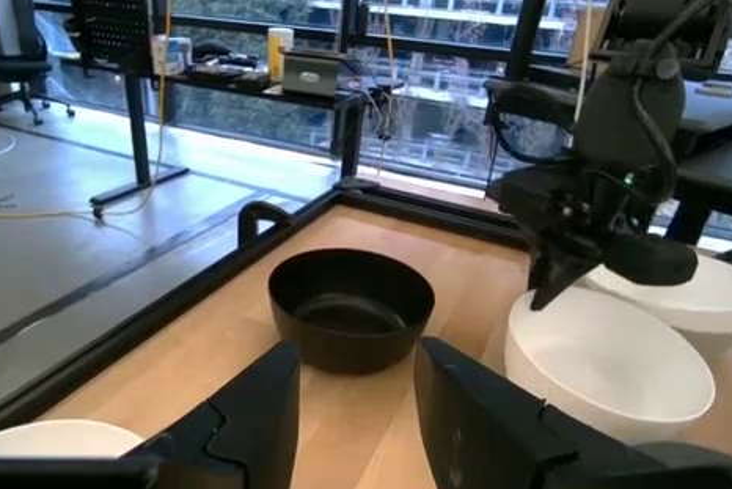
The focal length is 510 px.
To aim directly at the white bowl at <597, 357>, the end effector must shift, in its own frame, down.
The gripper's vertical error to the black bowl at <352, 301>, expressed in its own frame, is 6.3 inches down.
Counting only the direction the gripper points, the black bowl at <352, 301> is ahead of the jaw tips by 16.5 inches.
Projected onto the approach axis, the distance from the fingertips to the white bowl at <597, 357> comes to 11.6 inches.
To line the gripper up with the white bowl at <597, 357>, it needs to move 9.3 inches right.
